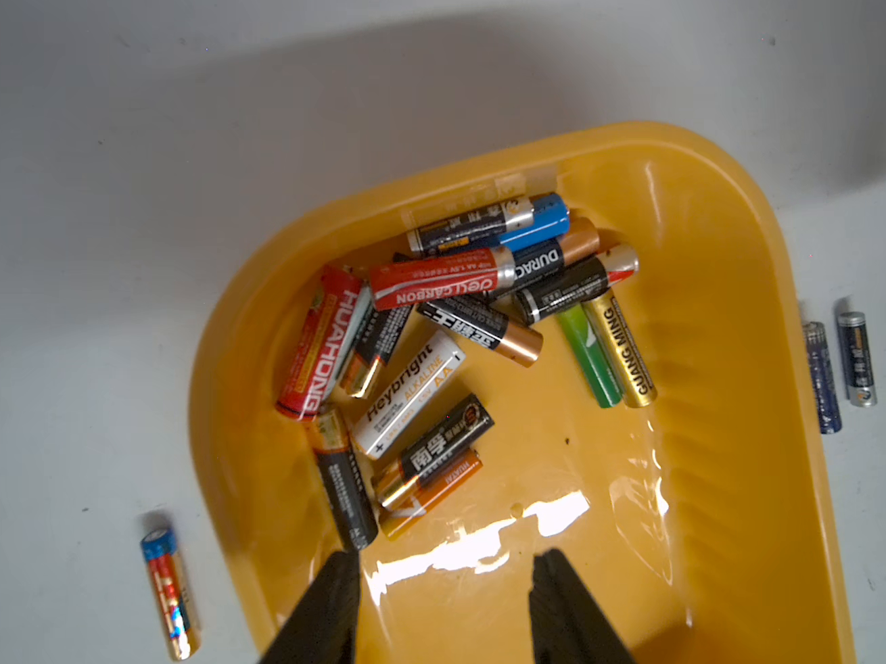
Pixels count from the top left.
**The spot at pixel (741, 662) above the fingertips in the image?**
No.

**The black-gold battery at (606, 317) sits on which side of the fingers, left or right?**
For the black-gold battery at (606, 317), it's right.

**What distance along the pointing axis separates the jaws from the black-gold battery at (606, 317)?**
The black-gold battery at (606, 317): 9.2 cm.

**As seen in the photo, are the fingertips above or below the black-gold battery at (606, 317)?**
In the photo, the fingertips are below the black-gold battery at (606, 317).

